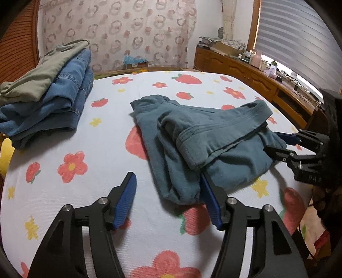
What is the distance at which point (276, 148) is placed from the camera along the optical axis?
5.16 inches

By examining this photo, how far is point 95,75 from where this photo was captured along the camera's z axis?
150.6 cm

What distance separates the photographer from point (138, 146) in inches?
6.11

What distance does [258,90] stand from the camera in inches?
41.18

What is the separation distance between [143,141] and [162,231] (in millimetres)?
105

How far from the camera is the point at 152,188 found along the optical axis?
4.79 inches

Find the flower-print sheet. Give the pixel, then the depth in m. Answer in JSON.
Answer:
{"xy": [106, 139], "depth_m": 0.158}

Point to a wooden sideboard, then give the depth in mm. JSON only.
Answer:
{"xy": [252, 72], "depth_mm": 1031}

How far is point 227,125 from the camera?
0.14m

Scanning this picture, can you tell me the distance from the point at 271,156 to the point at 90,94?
35.3cm

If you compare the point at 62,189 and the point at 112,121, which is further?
the point at 112,121

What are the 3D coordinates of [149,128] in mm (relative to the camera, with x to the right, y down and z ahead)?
(-20, -18, 153)

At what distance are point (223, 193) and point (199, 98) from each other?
215 millimetres

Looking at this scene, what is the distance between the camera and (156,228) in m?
0.10

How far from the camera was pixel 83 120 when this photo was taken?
181mm

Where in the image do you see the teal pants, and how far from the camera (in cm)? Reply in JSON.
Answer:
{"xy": [198, 141], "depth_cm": 11.1}

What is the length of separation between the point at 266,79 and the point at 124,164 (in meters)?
1.44

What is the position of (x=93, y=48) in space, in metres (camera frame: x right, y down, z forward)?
(-0.996, -1.285, 1.224)

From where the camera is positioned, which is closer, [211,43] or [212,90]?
[212,90]

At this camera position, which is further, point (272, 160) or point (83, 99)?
point (83, 99)
